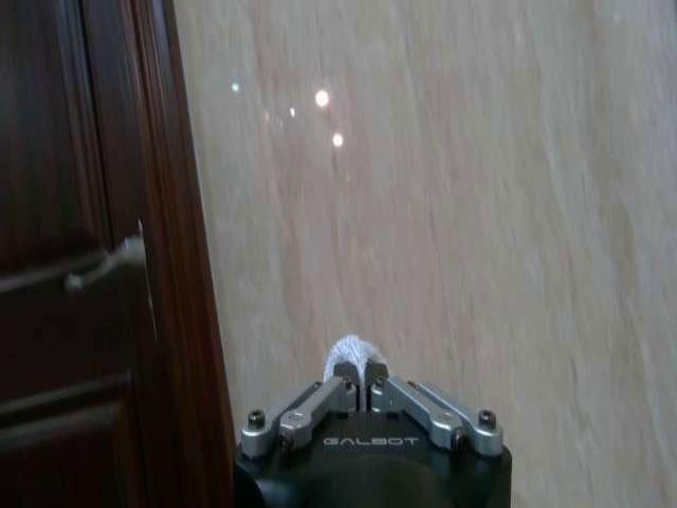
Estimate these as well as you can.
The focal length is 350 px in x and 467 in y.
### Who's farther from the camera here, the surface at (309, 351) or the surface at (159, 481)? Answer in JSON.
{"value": "surface at (159, 481)"}

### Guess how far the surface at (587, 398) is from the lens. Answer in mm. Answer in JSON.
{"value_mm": 336}

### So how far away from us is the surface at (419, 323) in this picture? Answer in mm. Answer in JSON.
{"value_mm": 352}

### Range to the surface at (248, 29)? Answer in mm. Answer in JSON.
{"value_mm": 368}

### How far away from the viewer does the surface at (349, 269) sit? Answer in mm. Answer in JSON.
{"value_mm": 359}

